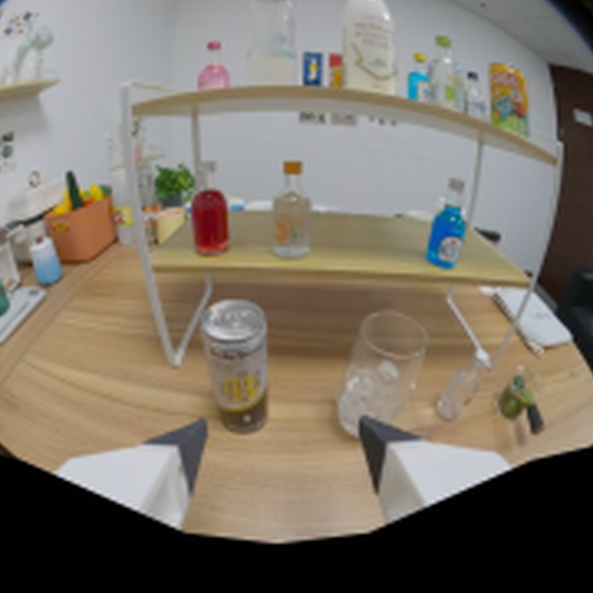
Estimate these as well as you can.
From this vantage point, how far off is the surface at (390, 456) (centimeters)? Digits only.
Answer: 9.5
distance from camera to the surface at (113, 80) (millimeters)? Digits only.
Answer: 887
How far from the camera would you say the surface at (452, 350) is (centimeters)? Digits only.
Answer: 40.8
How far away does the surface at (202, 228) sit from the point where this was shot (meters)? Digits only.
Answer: 0.278
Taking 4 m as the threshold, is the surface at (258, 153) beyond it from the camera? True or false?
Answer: false
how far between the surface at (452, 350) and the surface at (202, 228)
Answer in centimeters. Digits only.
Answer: 40.3
